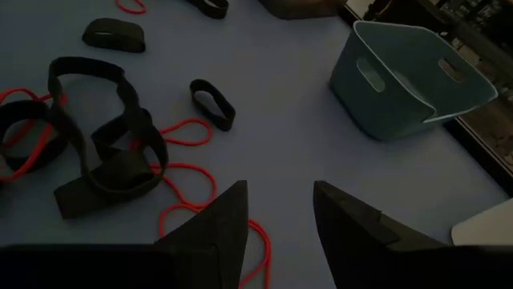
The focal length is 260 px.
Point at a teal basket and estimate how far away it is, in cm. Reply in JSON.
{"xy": [422, 80], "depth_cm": 41.8}
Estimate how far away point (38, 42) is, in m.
0.236
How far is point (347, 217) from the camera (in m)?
0.074
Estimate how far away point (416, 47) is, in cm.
40.7
